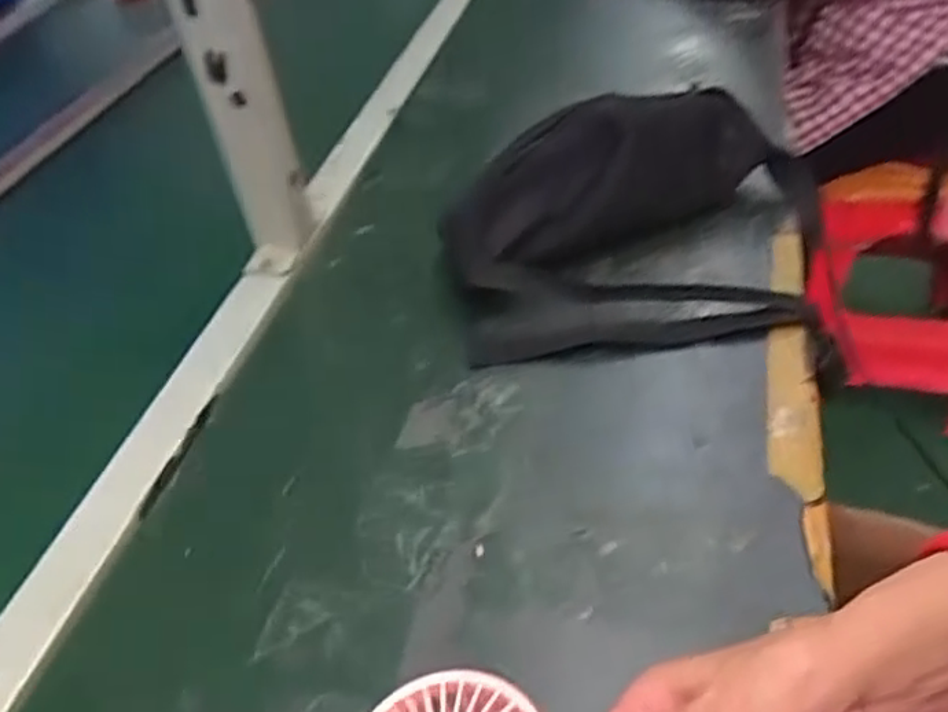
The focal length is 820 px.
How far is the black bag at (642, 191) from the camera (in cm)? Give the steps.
Edges: (440, 234), (822, 234)
Actual size ≈ 28.9 cm
Size in the image = 822 − 440 = 382 px
Distance = focal length × actual size ÷ size in the image = 820 × 28.9 ÷ 382 = 62.0 cm
